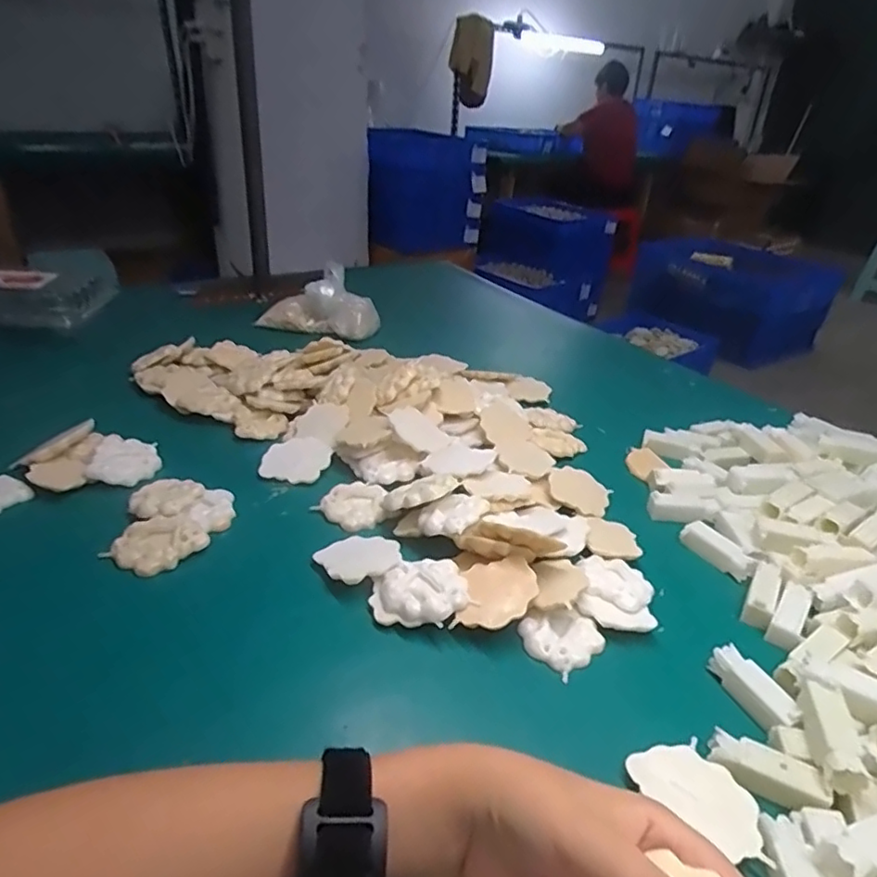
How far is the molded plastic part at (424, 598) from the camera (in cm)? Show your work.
Edges: (368, 600), (469, 599)
Physical size ~ 7.4 cm
Size in the image = sqrt((469 - 368)**2 + (600 - 599)**2) = 101 px
Focal length ~ 620 px
Depth = focal length * physical size / size in the image = 620 * 7.4 / 101 = 45.4 cm
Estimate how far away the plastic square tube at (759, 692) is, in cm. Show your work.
Edges: (714, 649), (791, 726)
Physical size ~ 7.1 cm
Size in the image = sqrt((791 - 714)**2 + (726 - 649)**2) = 109 px
Depth = focal length * physical size / size in the image = 620 * 7.1 / 109 = 40.4 cm
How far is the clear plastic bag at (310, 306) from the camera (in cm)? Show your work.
Edges: (254, 323), (380, 322)
Physical size ~ 19.1 cm
Size in the image = sqrt((380 - 254)**2 + (323 - 322)**2) = 126 px
Depth = focal length * physical size / size in the image = 620 * 19.1 / 126 = 94.0 cm
